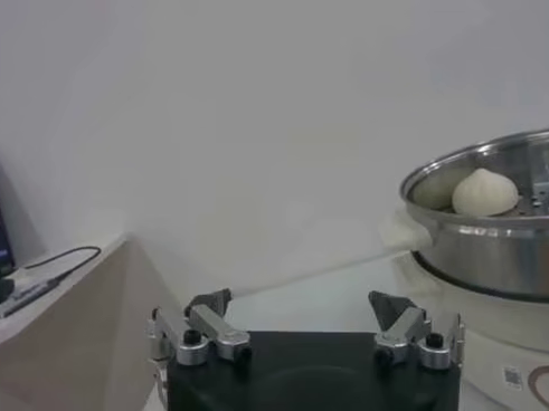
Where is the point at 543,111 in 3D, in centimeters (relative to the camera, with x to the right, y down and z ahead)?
(48.6, -17.0, 63.8)

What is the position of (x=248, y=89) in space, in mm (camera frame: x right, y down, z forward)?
(-46, -211, 674)

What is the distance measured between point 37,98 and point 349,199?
0.62m

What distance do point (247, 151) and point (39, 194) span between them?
43.7 cm

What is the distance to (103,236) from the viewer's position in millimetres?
772

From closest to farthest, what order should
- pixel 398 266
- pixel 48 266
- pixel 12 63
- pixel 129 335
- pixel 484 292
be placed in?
1. pixel 484 292
2. pixel 398 266
3. pixel 48 266
4. pixel 12 63
5. pixel 129 335

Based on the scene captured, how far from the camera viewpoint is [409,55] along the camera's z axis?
634mm

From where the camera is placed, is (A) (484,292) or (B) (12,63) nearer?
(A) (484,292)

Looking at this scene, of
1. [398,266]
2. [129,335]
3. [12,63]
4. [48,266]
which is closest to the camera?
[398,266]

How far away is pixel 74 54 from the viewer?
683 mm

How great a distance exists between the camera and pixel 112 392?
891mm

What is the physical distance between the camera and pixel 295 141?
692 millimetres

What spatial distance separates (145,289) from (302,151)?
0.45 meters

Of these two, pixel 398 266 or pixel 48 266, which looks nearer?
pixel 398 266

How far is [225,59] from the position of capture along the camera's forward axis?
2.178 feet

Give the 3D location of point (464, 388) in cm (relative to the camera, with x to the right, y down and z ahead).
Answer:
(21.6, 20.7, 40.5)

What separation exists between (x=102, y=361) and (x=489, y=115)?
0.97 m

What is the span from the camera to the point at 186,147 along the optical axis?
0.71 meters

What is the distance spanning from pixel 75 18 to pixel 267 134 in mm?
399

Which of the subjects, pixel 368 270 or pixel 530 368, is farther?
pixel 368 270

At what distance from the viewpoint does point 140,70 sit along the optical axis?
26.85 inches

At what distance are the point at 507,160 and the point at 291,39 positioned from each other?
0.40m

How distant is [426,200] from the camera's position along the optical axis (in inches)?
18.17
